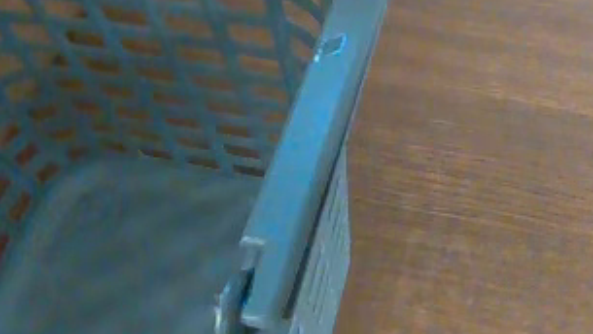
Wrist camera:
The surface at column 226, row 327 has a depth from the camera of 15 centimetres.
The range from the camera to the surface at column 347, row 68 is 18 centimetres.
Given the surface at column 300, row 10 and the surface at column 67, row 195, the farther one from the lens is the surface at column 67, row 195.
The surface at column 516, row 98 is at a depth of 48 centimetres.
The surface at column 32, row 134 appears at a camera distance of 46 centimetres.
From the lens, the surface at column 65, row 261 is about 47 centimetres away.
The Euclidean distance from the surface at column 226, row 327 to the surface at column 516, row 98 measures 39 centimetres.
